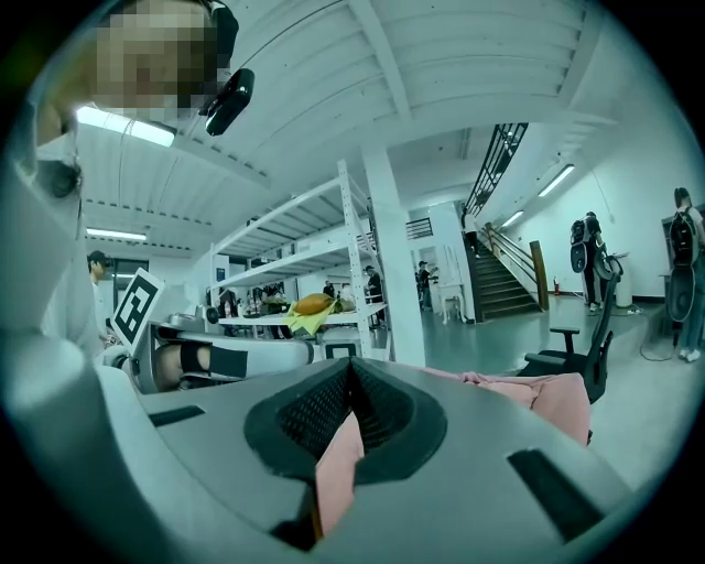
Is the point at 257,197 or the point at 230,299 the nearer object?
the point at 230,299

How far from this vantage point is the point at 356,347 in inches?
45.48

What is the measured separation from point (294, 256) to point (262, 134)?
150.4 cm

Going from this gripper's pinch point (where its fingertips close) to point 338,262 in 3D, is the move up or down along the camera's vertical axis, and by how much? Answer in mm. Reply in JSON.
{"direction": "up", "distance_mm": 204}

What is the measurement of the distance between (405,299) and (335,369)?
3.903 feet

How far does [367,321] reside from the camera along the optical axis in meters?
0.85

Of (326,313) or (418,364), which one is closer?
(326,313)

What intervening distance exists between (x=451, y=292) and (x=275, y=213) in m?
3.09

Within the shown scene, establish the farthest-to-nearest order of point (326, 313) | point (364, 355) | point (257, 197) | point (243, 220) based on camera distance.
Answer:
point (243, 220), point (257, 197), point (326, 313), point (364, 355)

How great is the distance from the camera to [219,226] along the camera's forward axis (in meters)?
2.81

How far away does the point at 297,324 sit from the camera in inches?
39.66

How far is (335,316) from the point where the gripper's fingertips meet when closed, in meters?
0.83

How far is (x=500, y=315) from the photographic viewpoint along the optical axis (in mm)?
2360

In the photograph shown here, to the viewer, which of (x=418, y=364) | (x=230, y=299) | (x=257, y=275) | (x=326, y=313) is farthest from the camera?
(x=230, y=299)

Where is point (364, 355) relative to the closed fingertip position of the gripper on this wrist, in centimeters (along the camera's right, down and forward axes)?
(6.3, 34.8, 72.8)

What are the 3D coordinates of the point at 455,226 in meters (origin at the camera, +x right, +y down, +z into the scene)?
(1.962, -1.020, 2.836)

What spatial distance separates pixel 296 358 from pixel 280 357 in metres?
0.01

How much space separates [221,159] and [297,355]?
2.41m

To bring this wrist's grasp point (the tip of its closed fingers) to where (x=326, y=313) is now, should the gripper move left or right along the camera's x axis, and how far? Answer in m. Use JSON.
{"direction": "left", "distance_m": 0.149}

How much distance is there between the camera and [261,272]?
1244 millimetres

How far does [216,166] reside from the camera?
4.455 ft

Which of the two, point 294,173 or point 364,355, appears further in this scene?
point 294,173

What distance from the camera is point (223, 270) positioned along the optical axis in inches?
172.23

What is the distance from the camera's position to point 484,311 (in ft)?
8.27

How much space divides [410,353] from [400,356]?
0.08 m

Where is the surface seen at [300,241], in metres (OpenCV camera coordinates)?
(-0.623, -0.441, 1.878)

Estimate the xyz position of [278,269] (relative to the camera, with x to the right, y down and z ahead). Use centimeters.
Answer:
(-59.8, -8.0, 125.7)
